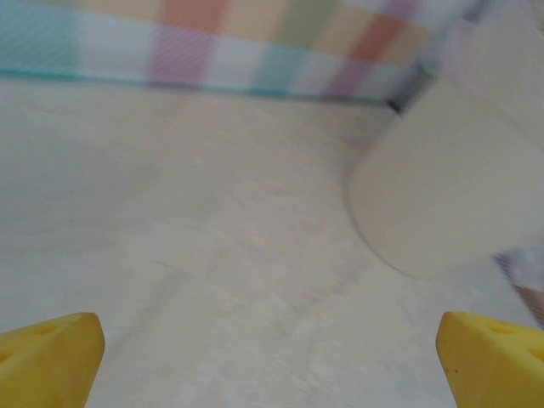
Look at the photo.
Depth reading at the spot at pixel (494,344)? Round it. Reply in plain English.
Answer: In this image, the depth of the spot at pixel (494,344) is roughly 0.07 metres.
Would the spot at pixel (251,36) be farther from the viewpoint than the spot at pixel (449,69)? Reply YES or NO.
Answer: YES
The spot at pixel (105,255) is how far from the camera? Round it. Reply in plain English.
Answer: Seen from the camera, the spot at pixel (105,255) lies at a depth of 0.32 metres.
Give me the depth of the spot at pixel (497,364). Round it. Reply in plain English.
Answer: The distance between the lens and the spot at pixel (497,364) is 0.07 metres.
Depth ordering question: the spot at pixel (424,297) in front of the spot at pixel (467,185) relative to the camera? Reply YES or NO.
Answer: NO
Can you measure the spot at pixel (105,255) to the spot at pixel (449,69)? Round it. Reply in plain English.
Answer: Measured in 3D, the distance from the spot at pixel (105,255) to the spot at pixel (449,69) is 0.40 metres.
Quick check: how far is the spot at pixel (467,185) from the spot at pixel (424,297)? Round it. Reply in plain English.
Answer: In the real scene, the spot at pixel (467,185) and the spot at pixel (424,297) are separated by 0.21 metres, point to point.
